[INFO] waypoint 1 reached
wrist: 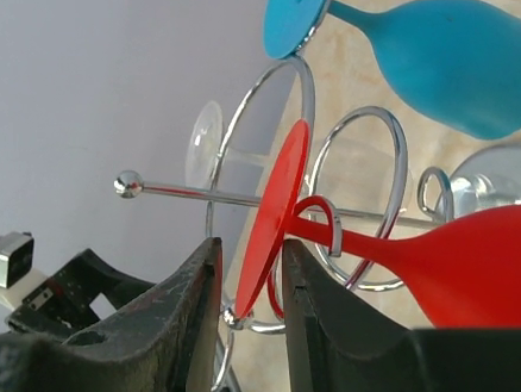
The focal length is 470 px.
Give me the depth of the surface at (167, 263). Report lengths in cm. Approx. 89.4 centimeters.
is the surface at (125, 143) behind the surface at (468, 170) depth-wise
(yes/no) Yes.
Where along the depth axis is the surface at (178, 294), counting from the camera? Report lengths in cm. Approx. 9.3 centimeters.
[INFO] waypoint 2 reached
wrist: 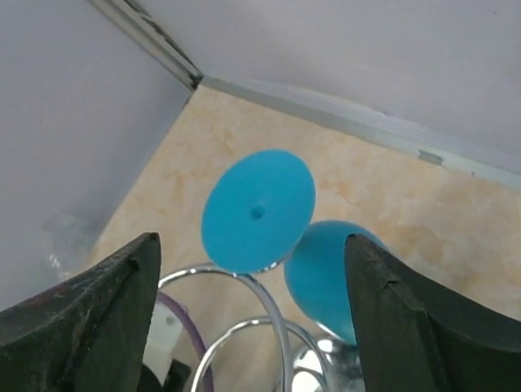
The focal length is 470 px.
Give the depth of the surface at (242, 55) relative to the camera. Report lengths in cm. Approx. 61.7 centimeters.
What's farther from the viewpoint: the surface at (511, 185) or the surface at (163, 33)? The surface at (163, 33).
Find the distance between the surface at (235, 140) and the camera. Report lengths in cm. Approx. 65.0 centimeters.
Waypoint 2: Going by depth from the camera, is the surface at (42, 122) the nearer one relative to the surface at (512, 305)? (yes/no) No.
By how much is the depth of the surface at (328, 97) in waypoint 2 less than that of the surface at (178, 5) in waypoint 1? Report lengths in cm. 12.3 centimeters.
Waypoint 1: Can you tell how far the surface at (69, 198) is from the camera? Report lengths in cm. Approx. 77.6 centimeters.
